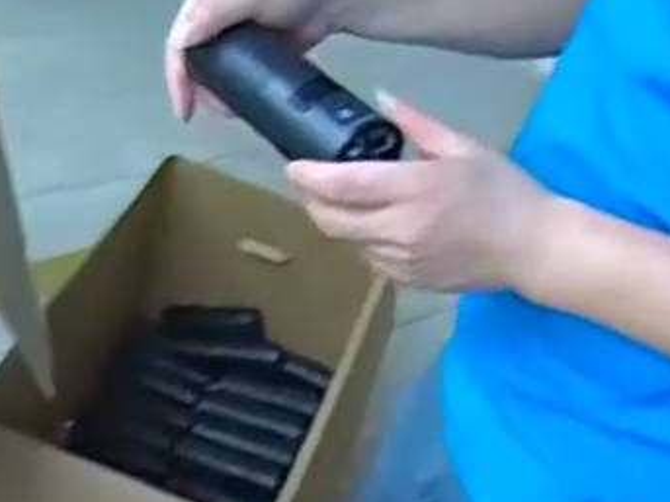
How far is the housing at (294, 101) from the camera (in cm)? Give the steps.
Opposite edges: (229, 27), (398, 160)
Real size: about 13.0 cm
Size in pixels = sqrt((398 - 229)^2 + (160 - 27)^2) = 215 px
Focal length: about 1130 px
Depth = focal length * real size / size in pixels = 1130 * 13.0 / 215 = 68.3 cm
